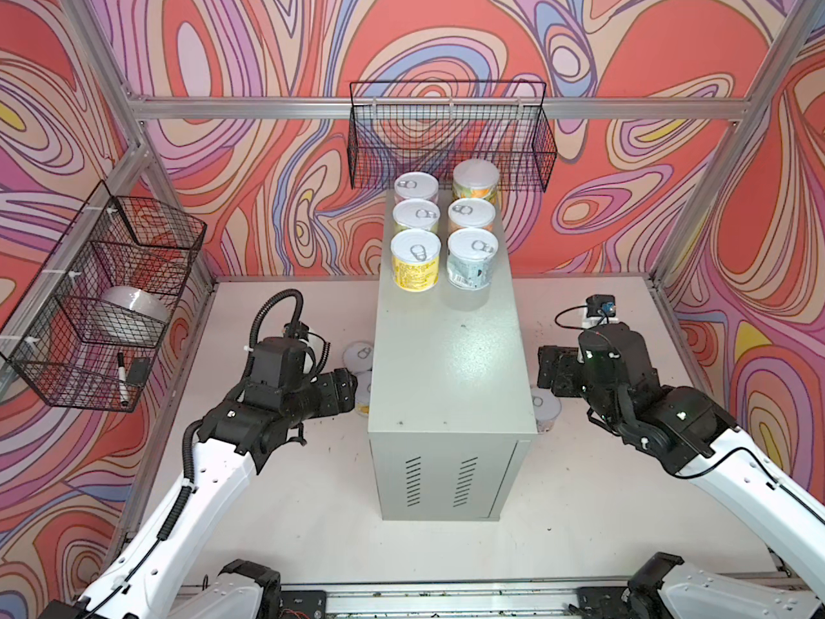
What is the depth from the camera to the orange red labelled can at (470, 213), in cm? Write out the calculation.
Edge pixels: (447, 213), (494, 213)
Real size ≈ 7.6 cm
Size in the image = 494 - 447 = 47 px
Focal length ≈ 470 px
Depth = focal length * real size / size in the image = 470 * 7.6 / 47 = 76.0 cm
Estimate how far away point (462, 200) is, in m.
0.782
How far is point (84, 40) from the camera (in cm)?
79.5
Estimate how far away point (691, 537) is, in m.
0.835
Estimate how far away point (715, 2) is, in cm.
81.4
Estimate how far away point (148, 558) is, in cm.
42.3
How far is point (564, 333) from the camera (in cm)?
112.9
